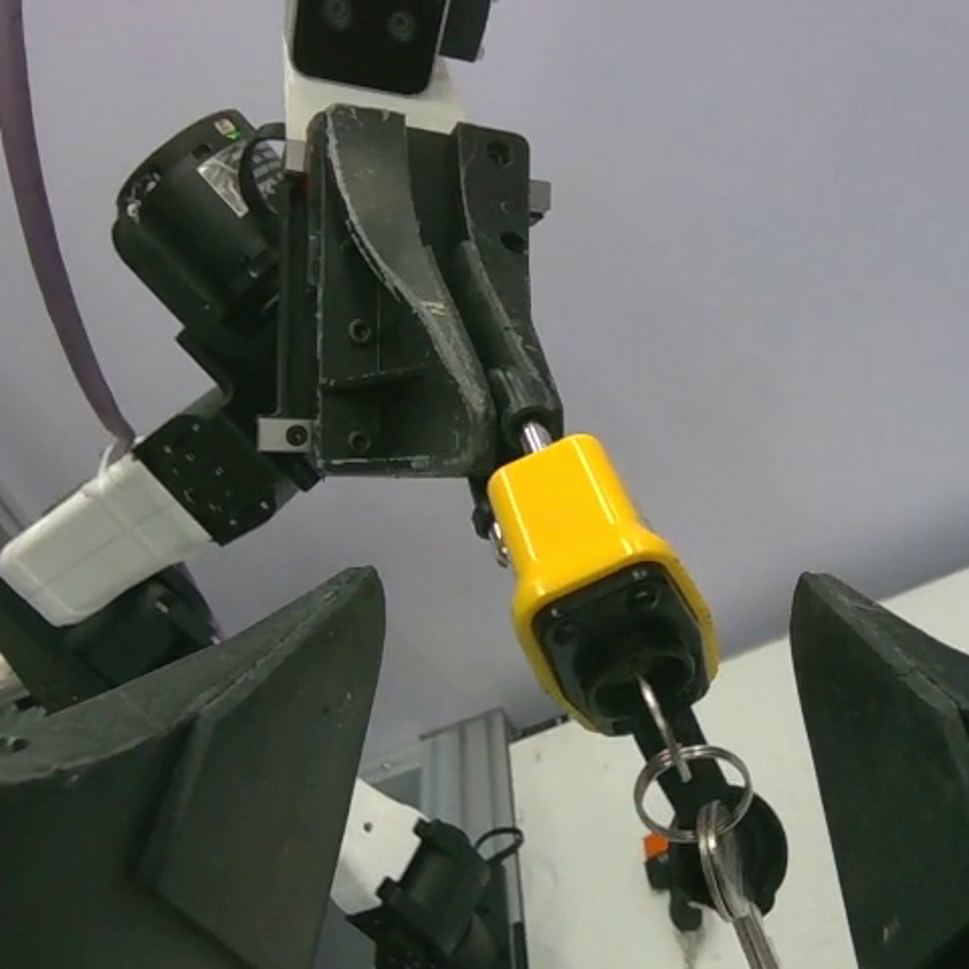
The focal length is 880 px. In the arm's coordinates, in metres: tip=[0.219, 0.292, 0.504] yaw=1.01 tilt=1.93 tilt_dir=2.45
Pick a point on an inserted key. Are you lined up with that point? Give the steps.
Inserted key: pixel (653, 711)
Where the gripper would land if it went straight down: (585, 590)
Error right in the image ≈ 0.007 m
Error up in the image ≈ -0.016 m
Image right, in the arm's axes = (cos(yaw), sin(yaw)) = (cos(1.01), sin(1.01)) = (0.532, 0.847)
Image up, in the arm's axes = (-sin(yaw), cos(yaw)) = (-0.847, 0.532)
Move = error right × image right + error up × image up = 0.007 × (0.532, 0.847) + (-0.016) × (-0.847, 0.532) = (0.017, -0.003) m
New position = tip + move = (0.219, 0.292) + (0.017, -0.003) = (0.236, 0.289) m
Length of the move = √(0.017² + (-0.003)²) = 0.017 m
Lined up (within 0.02 m)? 0.017 < 0.02, so yes
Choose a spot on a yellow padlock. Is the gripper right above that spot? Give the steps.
Yellow padlock: pixel (590, 568)
Where the gripper would land if it went straight down: (585, 590)
Error right in the image ≈ 0.004 m
Error up in the image ≈ -0.006 m (measured in the arm's xy plane; from this camera angle, the point appears above the landing spot)
Image right, in the arm's axes = (cos(yaw), sin(yaw)) = (cos(1.01), sin(1.01)) = (0.532, 0.847)
Image up, in the arm's axes = (-sin(yaw), cos(yaw)) = (-0.847, 0.532)
Move = error right × image right + error up × image up = 0.004 × (0.532, 0.847) + (-0.006) × (-0.847, 0.532) = (0.007, 0.000) m
New position = tip + move = (0.219, 0.292) + (0.007, 0.000) = (0.226, 0.292) m
Length of the move = √(0.007² + 0.000²) = 0.007 m
Lined up (within 0.02 m)? 0.007 < 0.02, so yes
